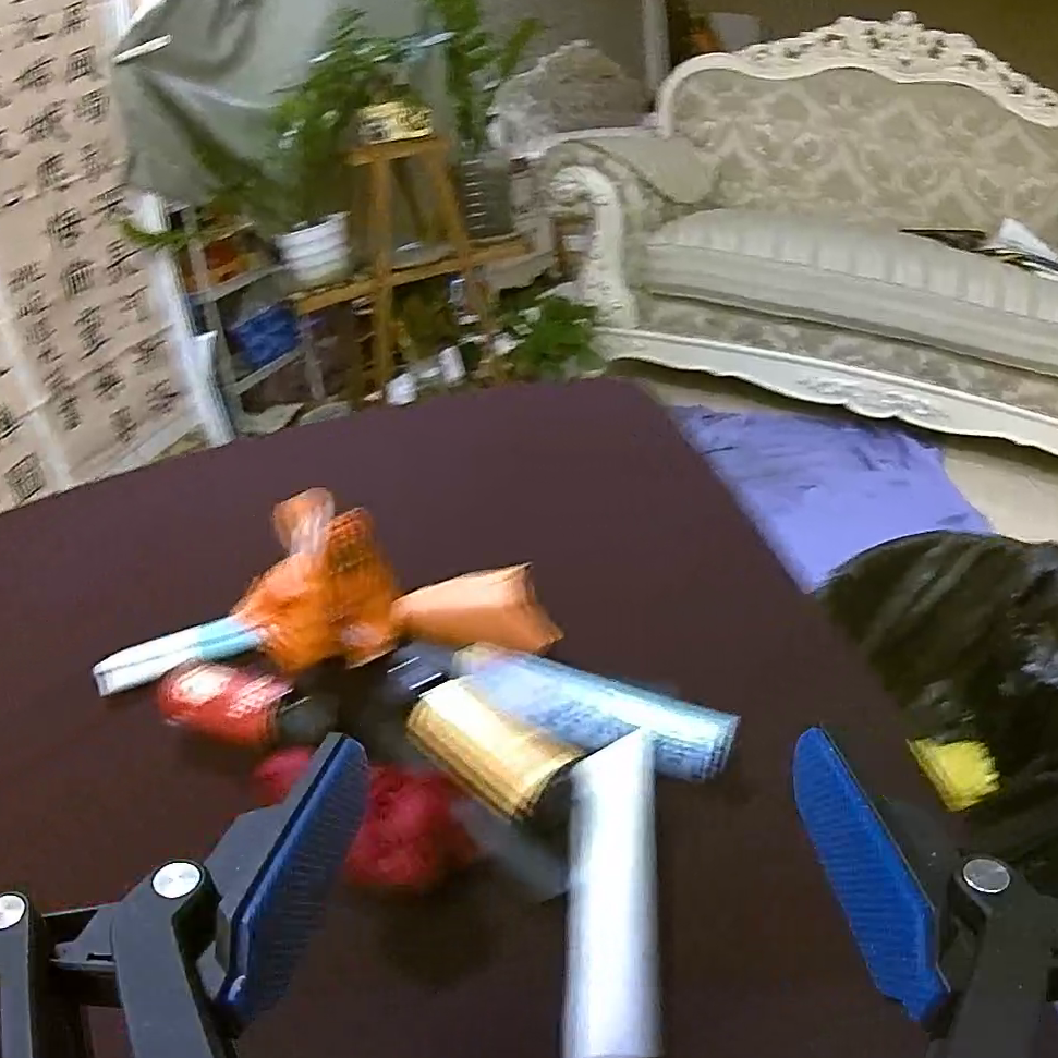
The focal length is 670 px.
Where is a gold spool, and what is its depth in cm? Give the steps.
Location: (494, 753)
Endpoints: (464, 785), (507, 714)
Apparent size = sqrt((507 - 464)^2 + (785 - 714)^2) = 83 px
Physical size: about 2.4 cm
Distance from the camera = focal length * physical size / apparent size = 670 * 2.4 / 83 = 19.4 cm
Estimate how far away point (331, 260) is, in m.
1.21
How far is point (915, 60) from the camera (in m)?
1.49
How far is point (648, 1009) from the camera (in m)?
0.13
